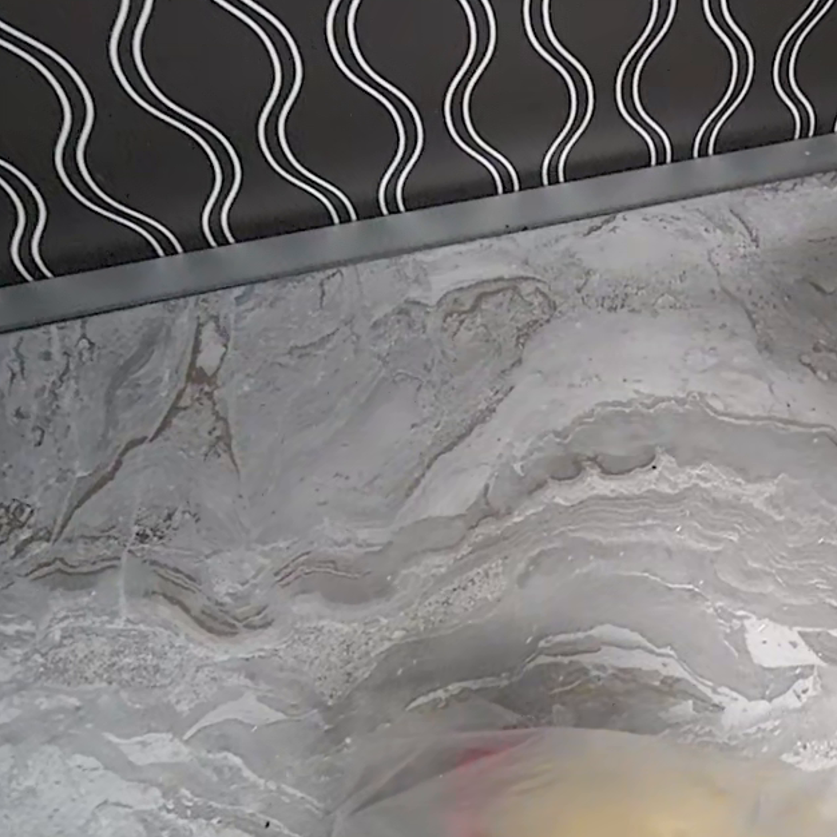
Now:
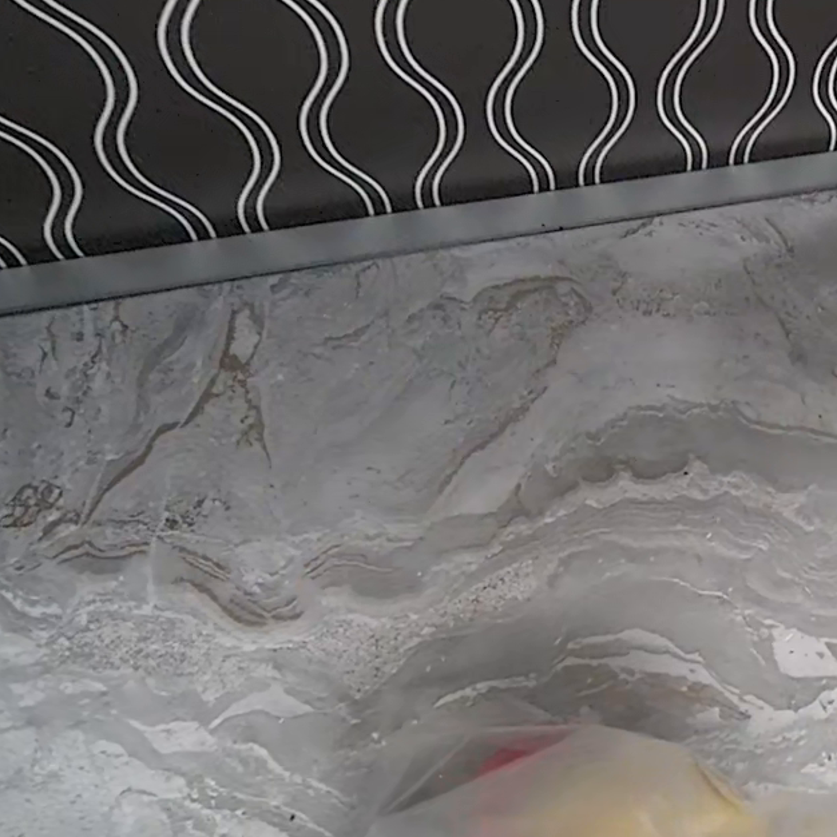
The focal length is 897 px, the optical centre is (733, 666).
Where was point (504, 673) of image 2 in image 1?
[476, 673]
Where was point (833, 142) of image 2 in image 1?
[798, 130]
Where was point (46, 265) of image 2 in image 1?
[15, 286]
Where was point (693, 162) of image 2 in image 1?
[657, 156]
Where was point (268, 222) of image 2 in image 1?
[233, 235]
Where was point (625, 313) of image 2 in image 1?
[589, 310]
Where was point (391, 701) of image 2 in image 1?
[363, 705]
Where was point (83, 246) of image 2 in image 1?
[50, 266]
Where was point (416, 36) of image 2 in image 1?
[368, 43]
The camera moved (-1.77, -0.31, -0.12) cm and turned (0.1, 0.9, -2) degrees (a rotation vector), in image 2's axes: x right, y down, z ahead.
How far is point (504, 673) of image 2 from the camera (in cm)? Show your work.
Same point in image 1: (476, 673)
Lens distortion: small
Corrected for the turn = (476, 673) rotated by (-0.1, -0.9, 2) degrees = (461, 665)
Shift in x = 461 - 504 = -43 px
Pixels from centre = 461 - 733 = -272 px
Depth = (focal length × move right - pixels from centre × move ahead) / shift = (897 × (-1.77) - (-272) × (-0.12)) / (-43) = (-1587.69 - 32.64) / (-43) = -1620.33 / (-43) = 37.7 cm
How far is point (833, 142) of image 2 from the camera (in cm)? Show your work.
Same point in image 1: (798, 130)
Lens distortion: small, but non-square pixels can throw off triangulation
Estimated depth ≈ 49.3 cm
